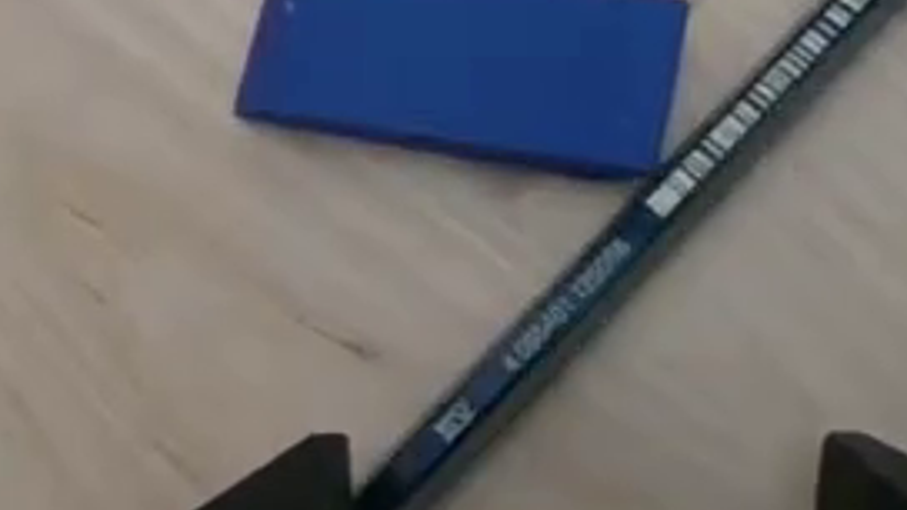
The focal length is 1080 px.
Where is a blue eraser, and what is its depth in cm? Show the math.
Location: (431, 55)
Opposite edges: (259, 26), (671, 92)
Span in pixels = √((671 − 259)² + (92 − 26)²) = 417 px
Actual span ≈ 4.8 cm
Depth = focal length × actual span / span in pixels = 1080 × 4.8 / 417 = 12.4 cm
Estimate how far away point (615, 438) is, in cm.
11.7
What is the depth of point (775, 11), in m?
0.126
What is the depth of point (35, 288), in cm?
12.5
